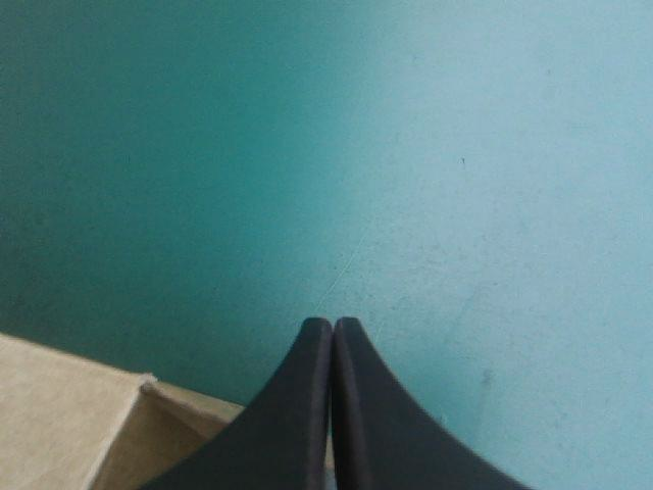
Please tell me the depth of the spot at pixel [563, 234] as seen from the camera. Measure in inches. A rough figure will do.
Approximately 13 in

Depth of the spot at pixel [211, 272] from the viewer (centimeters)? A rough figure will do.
Approximately 37 cm

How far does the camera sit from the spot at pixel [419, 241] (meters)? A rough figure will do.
Approximately 0.35 m

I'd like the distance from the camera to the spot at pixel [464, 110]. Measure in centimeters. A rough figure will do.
Approximately 37 cm

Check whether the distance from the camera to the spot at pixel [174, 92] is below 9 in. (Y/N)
N

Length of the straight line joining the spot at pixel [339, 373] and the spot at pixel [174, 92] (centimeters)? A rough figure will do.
Approximately 38 cm

